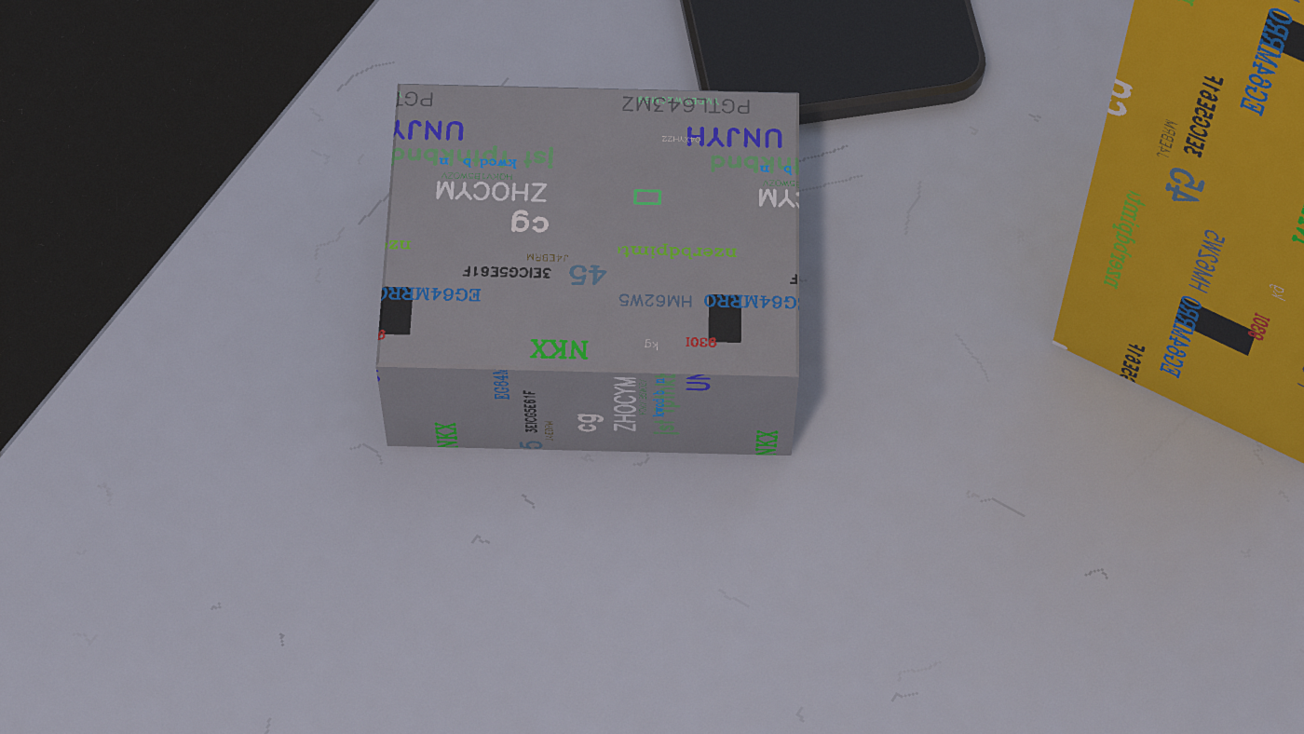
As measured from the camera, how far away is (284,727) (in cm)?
74.8

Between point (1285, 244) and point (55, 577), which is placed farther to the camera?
point (55, 577)

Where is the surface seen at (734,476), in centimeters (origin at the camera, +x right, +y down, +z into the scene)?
(2.1, 2.8, 78.2)

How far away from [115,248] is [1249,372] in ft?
3.212

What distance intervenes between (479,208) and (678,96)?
0.197 feet

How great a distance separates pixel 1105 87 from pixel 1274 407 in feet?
0.380

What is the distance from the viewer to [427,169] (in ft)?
2.547

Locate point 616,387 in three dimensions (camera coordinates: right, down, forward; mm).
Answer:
(-9, 5, 756)

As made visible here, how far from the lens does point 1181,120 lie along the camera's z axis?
0.697m

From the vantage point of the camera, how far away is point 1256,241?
2.358 feet

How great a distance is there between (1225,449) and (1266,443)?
10mm

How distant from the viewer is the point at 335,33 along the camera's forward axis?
1.757m

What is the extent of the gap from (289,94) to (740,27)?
3.057ft

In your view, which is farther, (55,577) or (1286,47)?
(55,577)

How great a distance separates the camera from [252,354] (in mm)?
799

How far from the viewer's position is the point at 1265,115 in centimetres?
68.0

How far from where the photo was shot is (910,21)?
2.761ft

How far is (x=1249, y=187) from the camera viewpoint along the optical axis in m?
0.703

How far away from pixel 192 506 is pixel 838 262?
179mm

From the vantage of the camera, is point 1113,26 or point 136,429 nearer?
point 136,429

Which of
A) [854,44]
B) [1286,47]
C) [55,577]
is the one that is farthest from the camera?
[854,44]

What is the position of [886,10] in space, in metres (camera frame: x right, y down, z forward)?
(0.064, -0.097, 0.843)

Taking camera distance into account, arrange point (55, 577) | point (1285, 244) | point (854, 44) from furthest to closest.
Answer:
point (854, 44)
point (55, 577)
point (1285, 244)
